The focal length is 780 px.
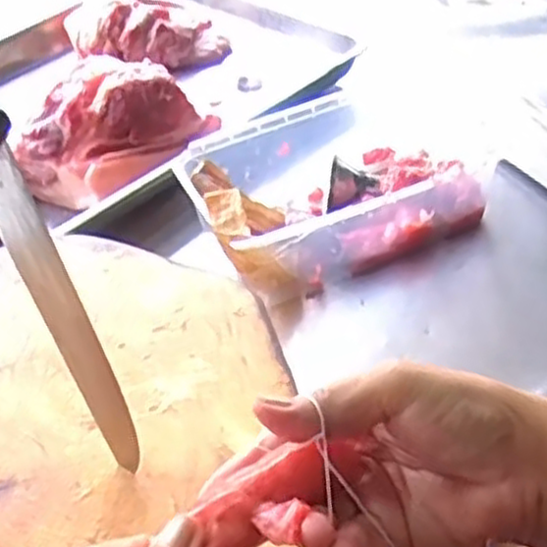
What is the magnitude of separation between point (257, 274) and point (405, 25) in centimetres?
57.4

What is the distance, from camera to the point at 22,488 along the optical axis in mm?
417

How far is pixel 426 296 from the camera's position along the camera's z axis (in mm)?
627

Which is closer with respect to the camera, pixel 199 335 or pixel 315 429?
pixel 315 429

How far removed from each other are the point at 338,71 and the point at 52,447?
54.2 centimetres

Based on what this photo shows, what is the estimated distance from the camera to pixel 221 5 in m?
1.006

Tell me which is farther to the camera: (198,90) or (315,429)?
(198,90)

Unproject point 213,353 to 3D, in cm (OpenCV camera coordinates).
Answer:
(-3.7, 5.0, 48.3)

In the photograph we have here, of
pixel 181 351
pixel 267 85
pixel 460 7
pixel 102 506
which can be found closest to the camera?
pixel 102 506

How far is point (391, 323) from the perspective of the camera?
0.615 meters

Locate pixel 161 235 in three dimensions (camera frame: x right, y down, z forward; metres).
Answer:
(-0.097, -0.033, 0.678)

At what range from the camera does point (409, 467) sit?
332 millimetres

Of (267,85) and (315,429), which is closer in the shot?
(315,429)

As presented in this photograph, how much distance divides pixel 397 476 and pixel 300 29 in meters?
0.683

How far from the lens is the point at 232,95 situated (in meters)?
0.875

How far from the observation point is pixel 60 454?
16.98 inches

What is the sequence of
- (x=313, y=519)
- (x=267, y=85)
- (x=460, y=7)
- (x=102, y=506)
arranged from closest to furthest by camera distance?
(x=313, y=519) < (x=102, y=506) < (x=267, y=85) < (x=460, y=7)

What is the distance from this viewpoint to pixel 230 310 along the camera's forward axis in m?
0.504

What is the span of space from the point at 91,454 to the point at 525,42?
76.9cm

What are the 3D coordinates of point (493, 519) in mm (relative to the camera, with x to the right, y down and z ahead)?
(86, 96, 302)

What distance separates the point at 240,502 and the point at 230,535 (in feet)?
0.043

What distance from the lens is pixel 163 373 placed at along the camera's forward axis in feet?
1.551

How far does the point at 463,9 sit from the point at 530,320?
549 mm
